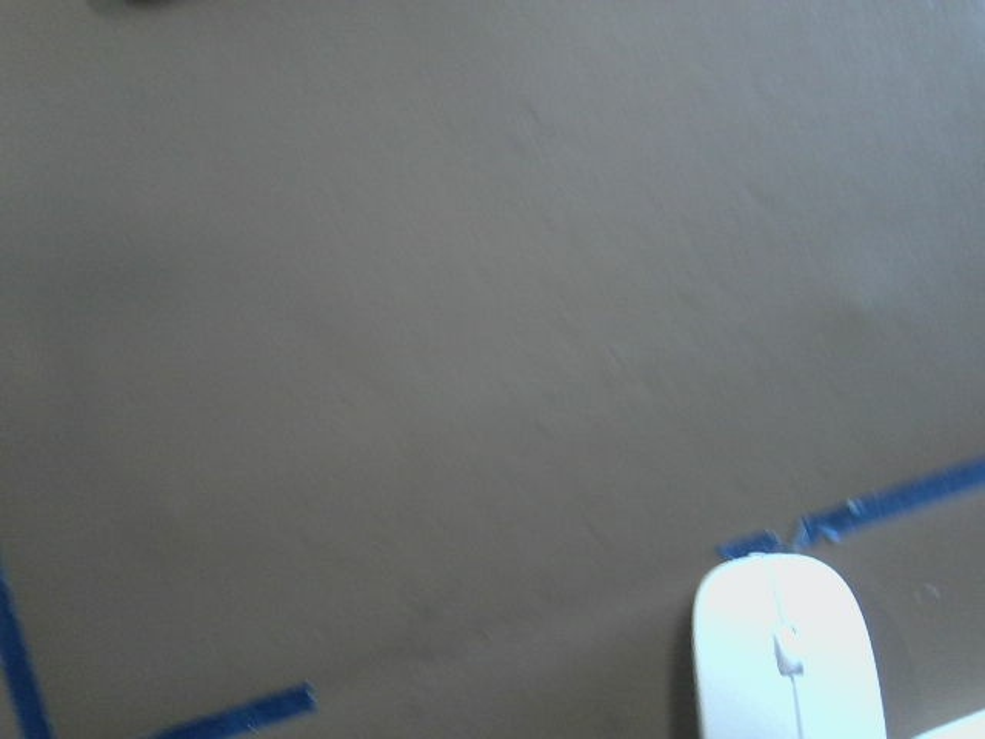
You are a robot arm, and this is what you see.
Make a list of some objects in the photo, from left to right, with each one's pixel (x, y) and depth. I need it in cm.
- blue tape strip: [25, 695], 23.9 cm
- white computer mouse: [782, 647], 22.1 cm
- blue tape strip: [938, 487], 24.7 cm

